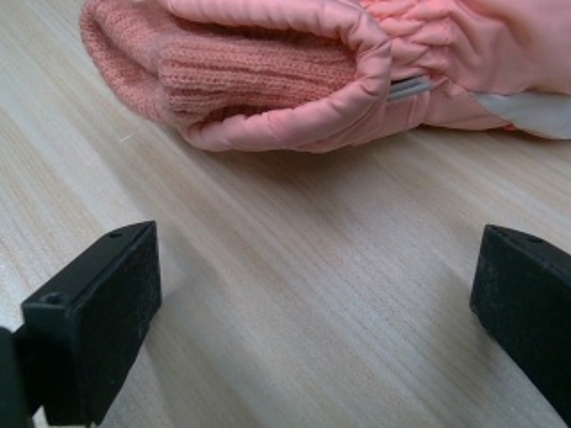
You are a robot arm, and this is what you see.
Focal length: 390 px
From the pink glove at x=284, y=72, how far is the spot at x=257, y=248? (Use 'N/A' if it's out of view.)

Around 49 mm

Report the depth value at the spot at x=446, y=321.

Around 102 mm

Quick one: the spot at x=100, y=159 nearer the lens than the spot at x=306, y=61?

No

